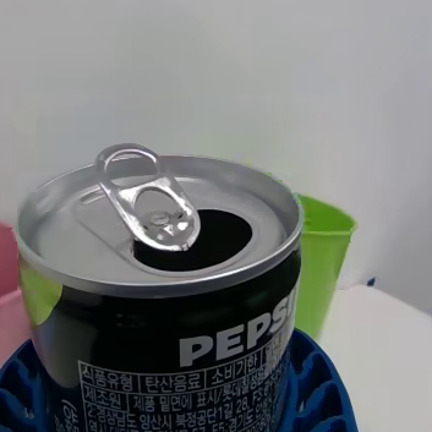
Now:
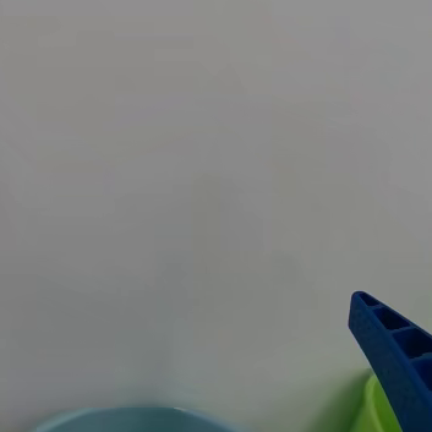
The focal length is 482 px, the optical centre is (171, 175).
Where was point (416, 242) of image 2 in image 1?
[233, 111]
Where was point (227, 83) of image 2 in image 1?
[127, 29]
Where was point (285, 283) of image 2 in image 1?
[170, 135]
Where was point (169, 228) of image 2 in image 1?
[110, 104]
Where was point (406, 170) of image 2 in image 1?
[219, 70]
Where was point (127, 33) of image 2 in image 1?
[83, 8]
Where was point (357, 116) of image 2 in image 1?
[190, 43]
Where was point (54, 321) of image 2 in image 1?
[61, 156]
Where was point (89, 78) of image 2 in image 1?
[69, 29]
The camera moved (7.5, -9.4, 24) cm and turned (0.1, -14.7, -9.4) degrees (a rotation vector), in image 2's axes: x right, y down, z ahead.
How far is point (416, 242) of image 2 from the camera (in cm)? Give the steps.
Match in image 1: (233, 111)
Lens distortion: small
Without the rotation = (233, 111) rotated by (-0.1, 14.7, 9.4) degrees = (376, 130)
Shift in y = 130 - 242 = -112 px
Pixels from centre = 130 - 175 = -45 px
Depth = (focal length * move down - pixels from centre * move ahead) / shift = (482 * (-9.4) - (-45) * 24) / (-112) = (-4530.8 - (-1080)) / (-112) = -3450.8 / (-112) = 30.8 cm
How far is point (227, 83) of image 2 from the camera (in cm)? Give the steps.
Match in image 1: (127, 29)
Lens distortion: small
Without the rotation = (127, 29) rotated by (-0.1, 14.7, 9.4) degrees = (276, 33)
Shift in y = 33 - 83 = -50 px
Pixels from centre = 33 - 175 = -142 px
Depth = (focal length * move down - pixels from centre * move ahead) / shift = (482 * (-9.4) - (-142) * 24) / (-50) = (-4530.8 - (-3408)) / (-50) = -1122.8 / (-50) = 22.5 cm
